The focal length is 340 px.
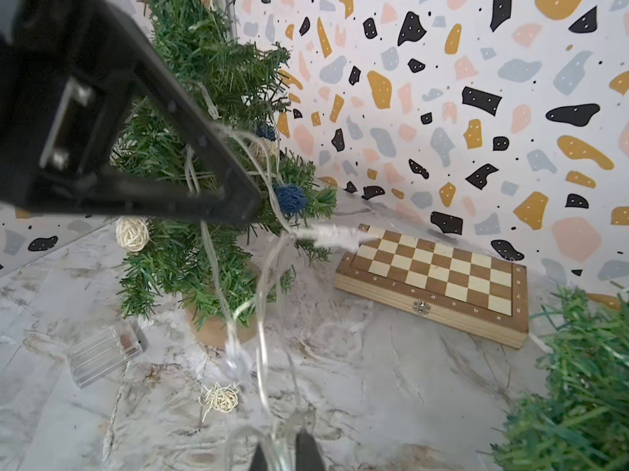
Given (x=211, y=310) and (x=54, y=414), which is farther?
(x=54, y=414)

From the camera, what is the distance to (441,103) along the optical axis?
1.820ft

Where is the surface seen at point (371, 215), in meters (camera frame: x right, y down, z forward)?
(0.101, -0.032, 0.644)

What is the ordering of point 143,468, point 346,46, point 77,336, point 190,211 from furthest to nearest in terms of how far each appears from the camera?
1. point 346,46
2. point 77,336
3. point 143,468
4. point 190,211

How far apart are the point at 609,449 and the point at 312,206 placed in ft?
0.82

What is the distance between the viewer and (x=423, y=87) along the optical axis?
1.846ft

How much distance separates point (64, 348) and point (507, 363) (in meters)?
0.55

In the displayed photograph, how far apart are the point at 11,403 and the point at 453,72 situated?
69.4cm

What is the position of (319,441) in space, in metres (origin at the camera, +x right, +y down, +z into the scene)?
(0.004, 0.198, 0.343)

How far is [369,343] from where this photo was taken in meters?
0.44

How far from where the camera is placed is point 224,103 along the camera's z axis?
27.0 centimetres

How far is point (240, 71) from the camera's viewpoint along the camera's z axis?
261 millimetres

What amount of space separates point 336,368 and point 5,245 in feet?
2.00

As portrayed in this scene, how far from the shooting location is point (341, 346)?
43.0 centimetres

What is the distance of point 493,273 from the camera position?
49.7cm

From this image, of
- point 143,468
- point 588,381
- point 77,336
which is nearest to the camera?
point 588,381

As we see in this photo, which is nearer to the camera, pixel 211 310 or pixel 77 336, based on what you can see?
pixel 211 310

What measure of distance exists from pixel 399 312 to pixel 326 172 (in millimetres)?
376

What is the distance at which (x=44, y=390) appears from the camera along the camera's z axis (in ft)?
1.21

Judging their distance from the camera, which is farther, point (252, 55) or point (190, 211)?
point (252, 55)

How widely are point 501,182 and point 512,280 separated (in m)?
0.15

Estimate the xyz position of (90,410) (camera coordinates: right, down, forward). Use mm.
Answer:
(-250, 182, 353)

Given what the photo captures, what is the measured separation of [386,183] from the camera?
678 millimetres
